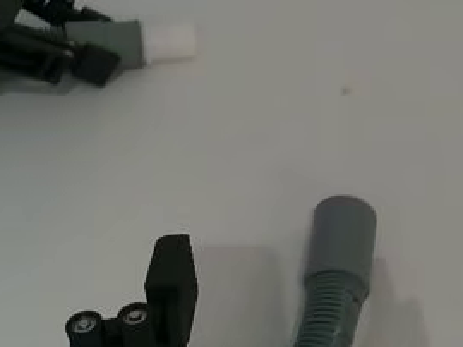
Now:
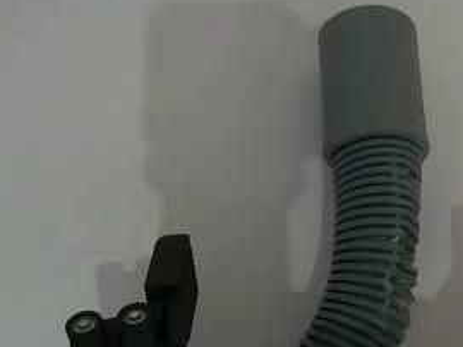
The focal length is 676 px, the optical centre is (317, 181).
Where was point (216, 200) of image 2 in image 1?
[229, 303]
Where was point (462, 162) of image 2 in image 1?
[400, 310]
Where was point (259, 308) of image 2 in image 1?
out of view
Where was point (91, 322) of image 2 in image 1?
on the gripper
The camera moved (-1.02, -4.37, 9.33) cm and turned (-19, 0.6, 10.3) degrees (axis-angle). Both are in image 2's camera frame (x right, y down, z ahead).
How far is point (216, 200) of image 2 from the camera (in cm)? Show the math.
Match in image 1: (229, 303)
Lens distortion: small
With the camera's turn undone = (229, 303) rotated by (19, -0.6, -10.3) degrees = (225, 92)
Disparity in y = 92 - 200 = -108 px
Pixels from centre = 92 - 181 = -89 px
Depth = (focal length * move down - pixels from centre * move ahead) / disparity = (676 * (-4.37) - (-89) * 9.33) / (-108) = (-2954.12 - (-830.37)) / (-108) = -2123.75 / (-108) = 19.7 cm
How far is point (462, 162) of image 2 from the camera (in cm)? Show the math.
Match in image 1: (400, 310)
Lens distortion: small
With the camera's turn undone = (400, 310) rotated by (19, -0.6, -10.3) degrees = (394, 69)
Disparity in y = 69 - 162 = -93 px
Pixels from centre = 69 - 181 = -112 px
Depth = (focal length * move down - pixels from centre * move ahead) / disparity = (676 * (-4.37) - (-112) * 9.33) / (-93) = (-2954.12 - (-1044.96)) / (-93) = -1909.16 / (-93) = 20.5 cm
